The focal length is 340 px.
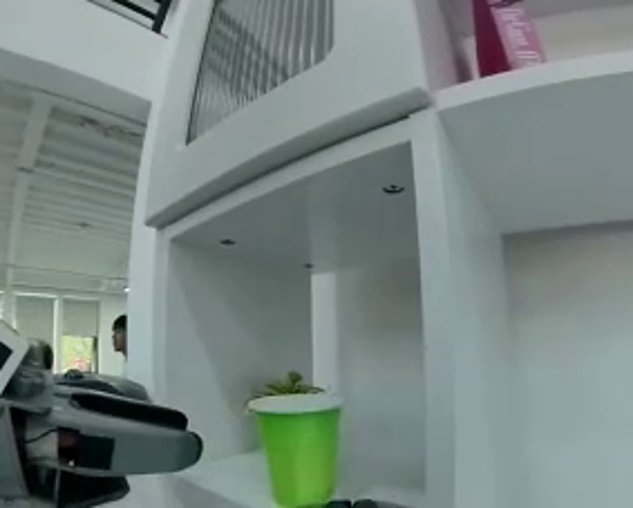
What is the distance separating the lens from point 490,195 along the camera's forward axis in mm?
274

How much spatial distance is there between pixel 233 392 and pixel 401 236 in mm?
244

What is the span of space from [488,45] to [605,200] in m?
0.17

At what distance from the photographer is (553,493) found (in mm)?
269

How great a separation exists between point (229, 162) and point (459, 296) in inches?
7.73

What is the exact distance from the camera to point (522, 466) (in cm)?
30.4

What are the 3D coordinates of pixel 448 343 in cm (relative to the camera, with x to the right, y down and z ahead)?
(6.1, 4.0, 14.4)

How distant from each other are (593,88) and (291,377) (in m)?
0.37

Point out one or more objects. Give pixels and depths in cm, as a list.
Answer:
- cup (300, 448): 20.3 cm

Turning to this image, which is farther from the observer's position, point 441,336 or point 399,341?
point 399,341

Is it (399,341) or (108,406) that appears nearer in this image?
(108,406)

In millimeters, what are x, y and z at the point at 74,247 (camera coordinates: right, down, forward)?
(-2905, -199, 3784)

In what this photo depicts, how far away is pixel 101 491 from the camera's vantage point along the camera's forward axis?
542mm

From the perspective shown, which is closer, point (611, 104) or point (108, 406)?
point (611, 104)

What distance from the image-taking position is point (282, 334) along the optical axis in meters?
0.42

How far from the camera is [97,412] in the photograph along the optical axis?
215mm

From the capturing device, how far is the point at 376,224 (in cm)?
30.8

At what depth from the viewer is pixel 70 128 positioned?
198.4cm
